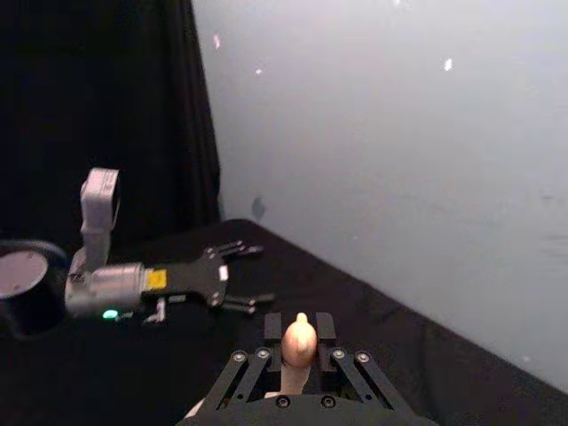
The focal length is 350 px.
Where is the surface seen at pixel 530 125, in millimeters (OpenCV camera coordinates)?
(263, -93, 368)

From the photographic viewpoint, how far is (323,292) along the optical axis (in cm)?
60.9

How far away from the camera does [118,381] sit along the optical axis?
443 millimetres

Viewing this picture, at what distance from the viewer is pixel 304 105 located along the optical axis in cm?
65.6

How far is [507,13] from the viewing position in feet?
1.182

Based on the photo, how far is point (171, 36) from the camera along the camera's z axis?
35.93 inches

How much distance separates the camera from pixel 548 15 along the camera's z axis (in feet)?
1.096

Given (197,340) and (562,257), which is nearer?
(562,257)

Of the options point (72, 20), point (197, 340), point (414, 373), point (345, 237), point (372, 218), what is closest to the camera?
point (414, 373)

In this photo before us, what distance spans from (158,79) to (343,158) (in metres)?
0.600

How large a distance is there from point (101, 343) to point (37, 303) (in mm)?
192

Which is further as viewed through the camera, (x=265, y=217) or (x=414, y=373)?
(x=265, y=217)

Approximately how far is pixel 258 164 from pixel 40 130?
1.708 ft

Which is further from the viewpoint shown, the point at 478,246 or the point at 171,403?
the point at 478,246

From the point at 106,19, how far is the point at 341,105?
64.6cm

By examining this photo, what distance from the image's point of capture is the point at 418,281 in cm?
54.0

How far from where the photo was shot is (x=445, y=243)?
1.598 ft

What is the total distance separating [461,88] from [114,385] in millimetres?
563

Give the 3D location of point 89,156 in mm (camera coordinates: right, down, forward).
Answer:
(-492, -144, 885)

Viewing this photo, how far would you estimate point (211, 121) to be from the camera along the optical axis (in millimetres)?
985

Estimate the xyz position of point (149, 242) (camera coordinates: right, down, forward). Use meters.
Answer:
(-0.328, 0.073, 0.860)

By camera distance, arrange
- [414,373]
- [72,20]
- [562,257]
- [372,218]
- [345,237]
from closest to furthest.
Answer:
[562,257] → [414,373] → [372,218] → [345,237] → [72,20]

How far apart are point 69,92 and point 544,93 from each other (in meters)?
0.925
